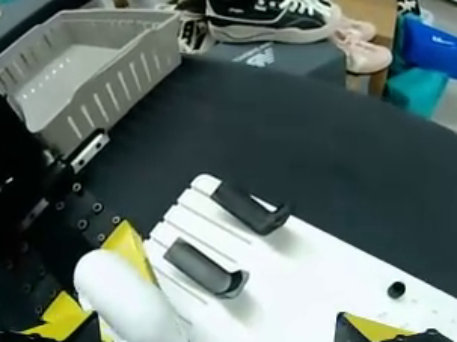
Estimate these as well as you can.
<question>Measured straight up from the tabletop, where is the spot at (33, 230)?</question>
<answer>4.8 inches</answer>
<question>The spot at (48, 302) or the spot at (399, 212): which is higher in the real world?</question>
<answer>the spot at (48, 302)</answer>
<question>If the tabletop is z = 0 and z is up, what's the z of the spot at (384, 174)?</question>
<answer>0.0 inches</answer>
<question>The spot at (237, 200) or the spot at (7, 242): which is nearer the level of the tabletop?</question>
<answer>the spot at (237, 200)</answer>
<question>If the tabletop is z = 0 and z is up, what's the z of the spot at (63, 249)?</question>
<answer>4.7 inches</answer>
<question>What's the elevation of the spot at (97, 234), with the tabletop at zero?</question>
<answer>4.6 inches</answer>
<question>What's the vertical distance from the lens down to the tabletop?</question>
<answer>9.6 inches</answer>
